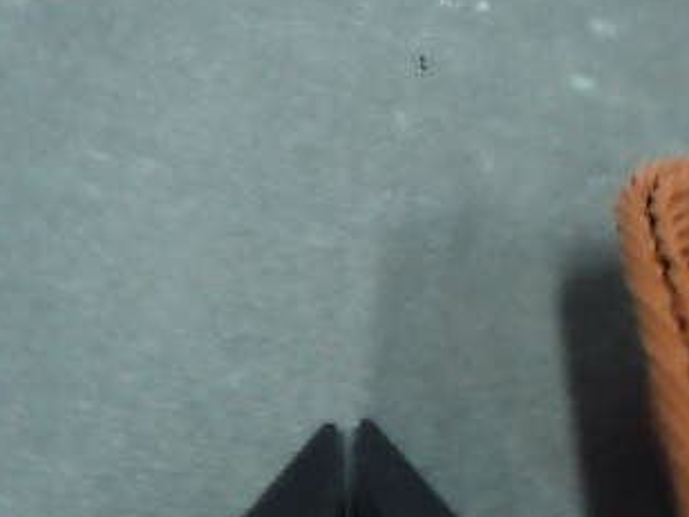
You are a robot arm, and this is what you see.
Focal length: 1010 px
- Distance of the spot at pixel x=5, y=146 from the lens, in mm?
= 370
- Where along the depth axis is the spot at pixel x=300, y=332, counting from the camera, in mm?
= 318
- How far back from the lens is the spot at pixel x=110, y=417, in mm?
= 280
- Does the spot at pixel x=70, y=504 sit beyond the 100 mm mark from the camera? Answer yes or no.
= Yes.
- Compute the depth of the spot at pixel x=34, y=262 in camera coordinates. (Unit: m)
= 0.324
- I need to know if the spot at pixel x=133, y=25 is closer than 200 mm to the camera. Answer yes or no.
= No.
